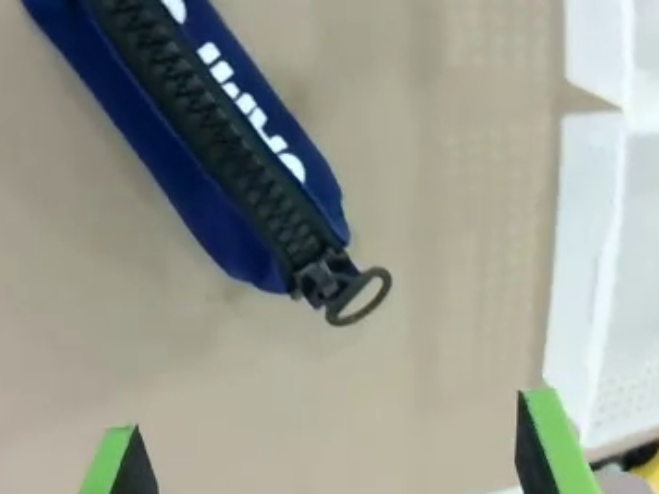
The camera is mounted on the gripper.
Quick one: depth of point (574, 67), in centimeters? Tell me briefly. The distance from the camera to point (574, 67) is 38.4 cm.
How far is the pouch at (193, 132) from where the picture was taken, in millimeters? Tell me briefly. The z-distance from the camera to the pouch at (193, 132) is 253 mm.
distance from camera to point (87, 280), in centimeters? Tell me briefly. The camera sees point (87, 280) at a depth of 36.3 cm.
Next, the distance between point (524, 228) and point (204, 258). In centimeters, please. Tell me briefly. A straight line from point (524, 228) to point (204, 258) would be 20.5 cm long.
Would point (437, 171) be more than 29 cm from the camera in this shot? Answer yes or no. yes
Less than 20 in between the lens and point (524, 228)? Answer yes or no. yes
